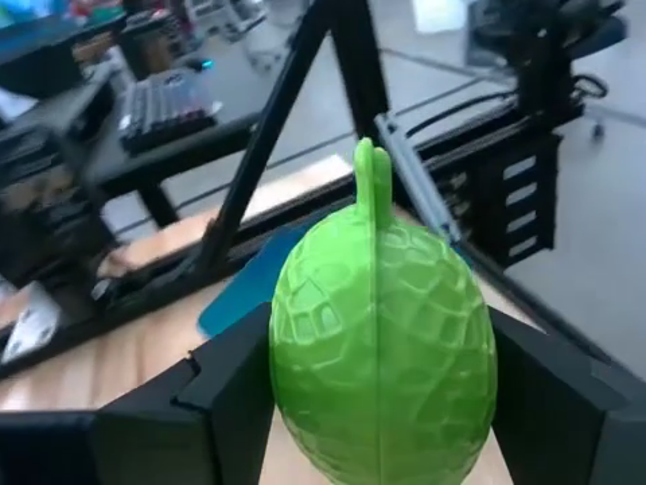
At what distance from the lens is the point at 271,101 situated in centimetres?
40.6

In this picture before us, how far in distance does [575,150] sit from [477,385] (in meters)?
2.259

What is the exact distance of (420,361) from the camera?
0.241 ft

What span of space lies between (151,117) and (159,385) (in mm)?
724

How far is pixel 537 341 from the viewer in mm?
81

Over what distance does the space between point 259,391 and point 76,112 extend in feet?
2.612

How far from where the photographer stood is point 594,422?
59mm

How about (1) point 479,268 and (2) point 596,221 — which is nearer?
(1) point 479,268

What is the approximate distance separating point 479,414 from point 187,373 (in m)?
0.052

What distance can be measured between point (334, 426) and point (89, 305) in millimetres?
458

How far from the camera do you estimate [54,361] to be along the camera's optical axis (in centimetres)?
47.4

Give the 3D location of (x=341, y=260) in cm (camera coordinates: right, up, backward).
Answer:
(0.3, -0.3, -7.9)

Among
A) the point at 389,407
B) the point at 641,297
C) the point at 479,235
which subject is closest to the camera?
the point at 389,407

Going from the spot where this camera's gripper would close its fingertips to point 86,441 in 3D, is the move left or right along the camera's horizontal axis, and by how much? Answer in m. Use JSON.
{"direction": "left", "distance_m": 0.033}

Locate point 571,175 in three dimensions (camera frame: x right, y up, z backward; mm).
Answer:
(1060, 284, -1823)

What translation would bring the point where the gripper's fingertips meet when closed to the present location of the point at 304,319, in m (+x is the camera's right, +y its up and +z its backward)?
(-0.016, 0.005, 0.029)

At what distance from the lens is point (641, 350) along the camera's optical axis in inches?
44.85

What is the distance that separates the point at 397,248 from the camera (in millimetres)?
80

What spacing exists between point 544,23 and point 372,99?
0.735ft

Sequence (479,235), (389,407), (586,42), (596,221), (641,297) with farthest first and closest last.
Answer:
(596,221), (641,297), (479,235), (586,42), (389,407)

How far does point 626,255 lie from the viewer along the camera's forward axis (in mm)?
1403

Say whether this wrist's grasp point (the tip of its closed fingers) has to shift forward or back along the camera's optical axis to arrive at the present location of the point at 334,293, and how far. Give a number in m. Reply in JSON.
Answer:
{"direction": "back", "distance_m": 0.031}

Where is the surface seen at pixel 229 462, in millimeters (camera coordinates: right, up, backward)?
(-15, -36, -71)

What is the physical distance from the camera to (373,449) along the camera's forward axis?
76mm

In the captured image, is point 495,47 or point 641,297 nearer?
point 495,47

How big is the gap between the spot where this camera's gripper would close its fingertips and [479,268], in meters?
0.336
